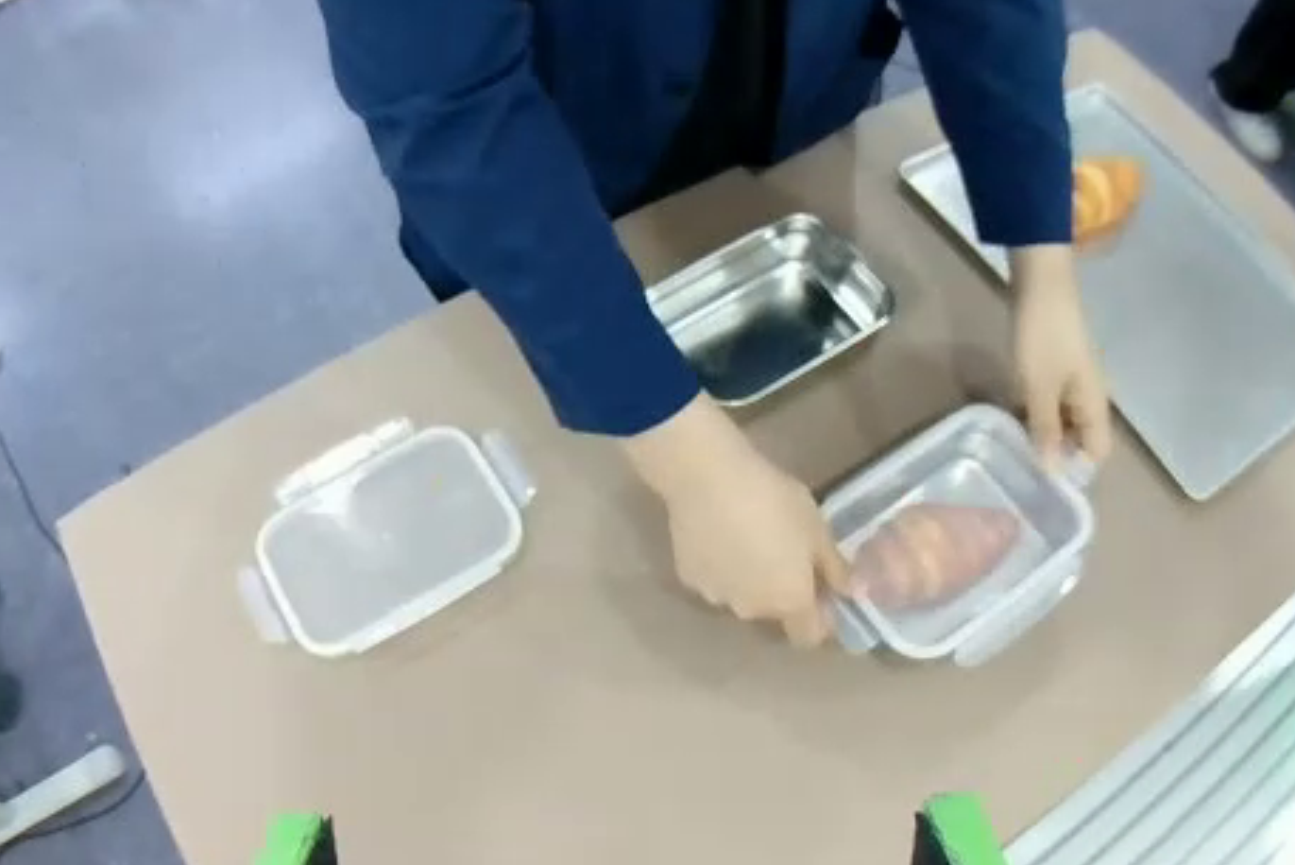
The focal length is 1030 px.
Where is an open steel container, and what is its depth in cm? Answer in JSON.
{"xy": [772, 307], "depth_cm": 83.8}
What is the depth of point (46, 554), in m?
1.729
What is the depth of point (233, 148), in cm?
212.3
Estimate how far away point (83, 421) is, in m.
1.840
